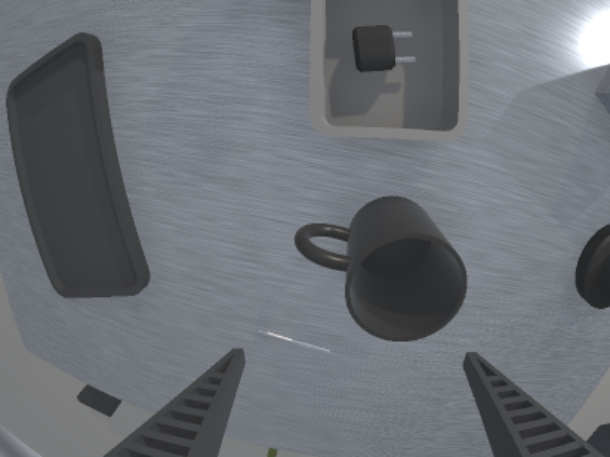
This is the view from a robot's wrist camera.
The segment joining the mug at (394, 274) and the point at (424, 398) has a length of 166 millimetres.
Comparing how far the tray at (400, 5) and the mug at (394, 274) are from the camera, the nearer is the tray.
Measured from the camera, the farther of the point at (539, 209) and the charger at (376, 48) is the point at (539, 209).
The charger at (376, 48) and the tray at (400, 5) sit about 53 millimetres from each other.
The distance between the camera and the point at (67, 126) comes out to 266 millimetres.
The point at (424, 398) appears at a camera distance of 312 millimetres.
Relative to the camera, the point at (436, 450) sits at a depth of 343 millimetres.
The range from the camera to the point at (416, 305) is 216 millimetres.
